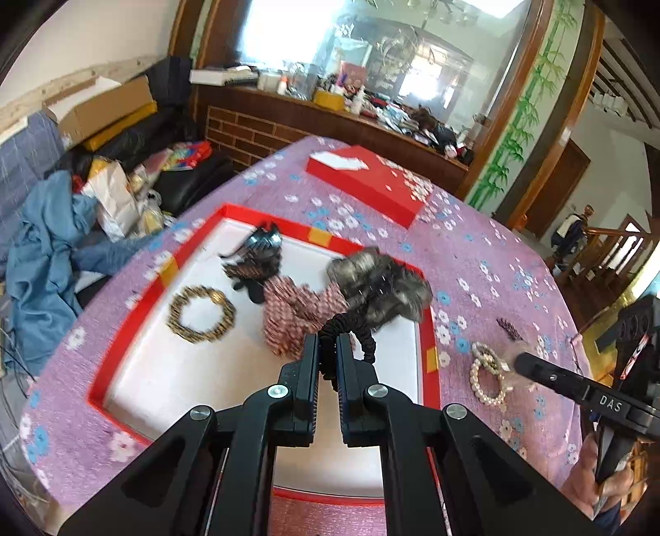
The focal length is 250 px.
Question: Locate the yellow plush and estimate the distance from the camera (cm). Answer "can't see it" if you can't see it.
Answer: can't see it

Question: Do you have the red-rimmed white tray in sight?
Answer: yes

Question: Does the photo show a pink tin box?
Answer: no

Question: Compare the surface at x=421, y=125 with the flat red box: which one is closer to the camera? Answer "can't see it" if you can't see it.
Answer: the flat red box

